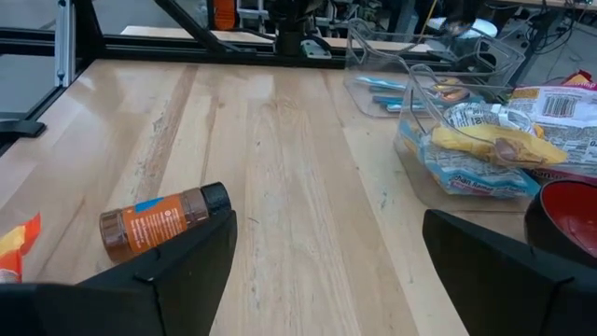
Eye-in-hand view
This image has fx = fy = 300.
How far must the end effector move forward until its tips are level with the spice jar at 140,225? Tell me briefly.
Approx. 117 mm.
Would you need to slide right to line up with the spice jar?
nope
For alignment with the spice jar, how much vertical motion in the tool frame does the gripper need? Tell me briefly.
That's 74 mm down, gripper frame.
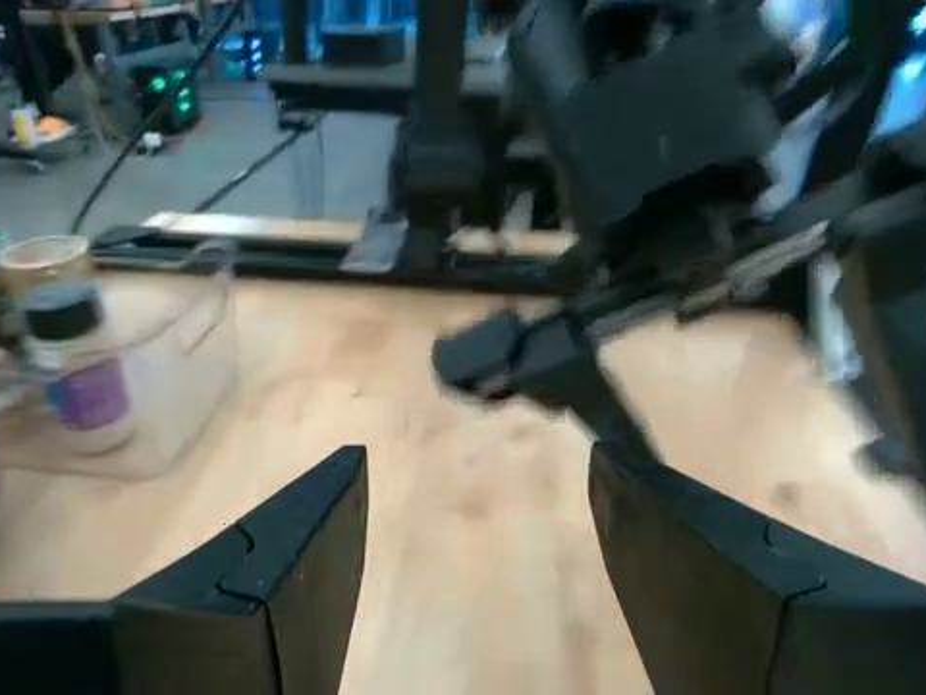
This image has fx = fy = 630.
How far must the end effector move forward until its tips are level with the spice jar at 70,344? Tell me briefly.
Approx. 264 mm.
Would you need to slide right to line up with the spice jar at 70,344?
nope
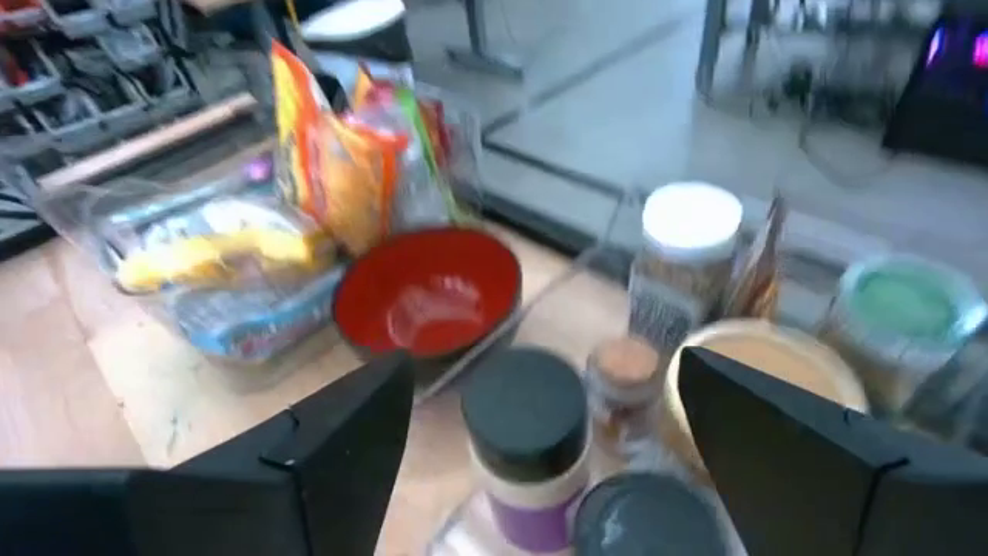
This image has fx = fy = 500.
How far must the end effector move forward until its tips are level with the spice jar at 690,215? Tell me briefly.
Approx. 137 mm.
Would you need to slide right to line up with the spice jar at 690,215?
yep
